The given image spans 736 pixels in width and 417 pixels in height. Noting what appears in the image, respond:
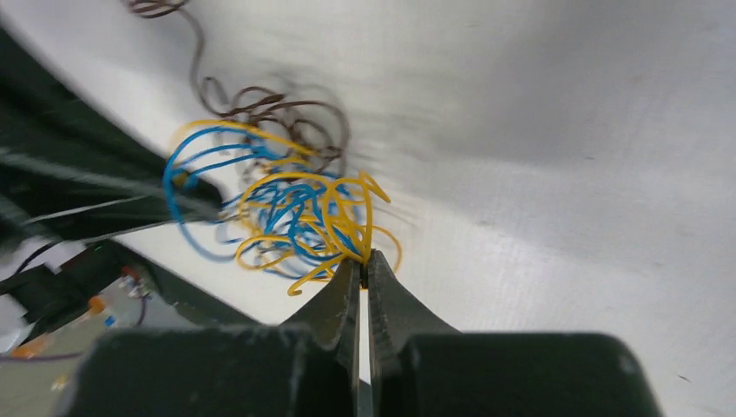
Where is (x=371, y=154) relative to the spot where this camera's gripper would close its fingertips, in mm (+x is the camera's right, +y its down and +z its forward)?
(3, -48, 45)

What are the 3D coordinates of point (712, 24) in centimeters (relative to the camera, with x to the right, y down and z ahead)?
(9.6, -5.2, 10.4)

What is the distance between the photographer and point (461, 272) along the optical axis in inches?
8.24

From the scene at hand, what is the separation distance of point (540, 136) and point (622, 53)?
0.037 m

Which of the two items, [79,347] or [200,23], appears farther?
[79,347]

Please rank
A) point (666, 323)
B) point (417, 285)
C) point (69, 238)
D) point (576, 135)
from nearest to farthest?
point (576, 135)
point (666, 323)
point (69, 238)
point (417, 285)

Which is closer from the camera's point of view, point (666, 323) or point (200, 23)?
point (666, 323)

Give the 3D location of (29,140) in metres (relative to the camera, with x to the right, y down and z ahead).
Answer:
(-0.133, -0.028, 0.146)

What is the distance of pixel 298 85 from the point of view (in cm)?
19.4

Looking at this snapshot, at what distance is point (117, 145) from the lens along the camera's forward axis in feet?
0.552

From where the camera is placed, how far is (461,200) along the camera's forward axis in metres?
0.182

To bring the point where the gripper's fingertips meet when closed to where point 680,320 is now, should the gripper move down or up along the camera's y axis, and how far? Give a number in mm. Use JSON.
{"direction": "down", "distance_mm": 28}

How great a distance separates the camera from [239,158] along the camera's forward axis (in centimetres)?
25.6

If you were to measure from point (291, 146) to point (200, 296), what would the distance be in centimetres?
34.1

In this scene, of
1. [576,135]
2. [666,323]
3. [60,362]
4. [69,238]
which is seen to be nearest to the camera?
[576,135]

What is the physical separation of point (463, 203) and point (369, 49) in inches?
3.26

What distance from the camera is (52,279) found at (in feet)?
1.667

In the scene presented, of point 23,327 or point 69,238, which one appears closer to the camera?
point 69,238

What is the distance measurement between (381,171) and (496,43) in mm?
84

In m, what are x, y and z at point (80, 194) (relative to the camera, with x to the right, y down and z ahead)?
(-0.140, -0.009, 0.181)

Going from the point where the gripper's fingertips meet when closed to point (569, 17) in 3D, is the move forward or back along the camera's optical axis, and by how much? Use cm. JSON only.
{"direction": "back", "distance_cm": 3.0}

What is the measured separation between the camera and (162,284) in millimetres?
535

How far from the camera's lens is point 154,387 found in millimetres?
30

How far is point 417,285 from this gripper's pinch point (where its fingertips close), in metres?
0.097

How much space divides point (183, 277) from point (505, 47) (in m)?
0.456

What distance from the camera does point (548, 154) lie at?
14.7cm

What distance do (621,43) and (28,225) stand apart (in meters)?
0.252
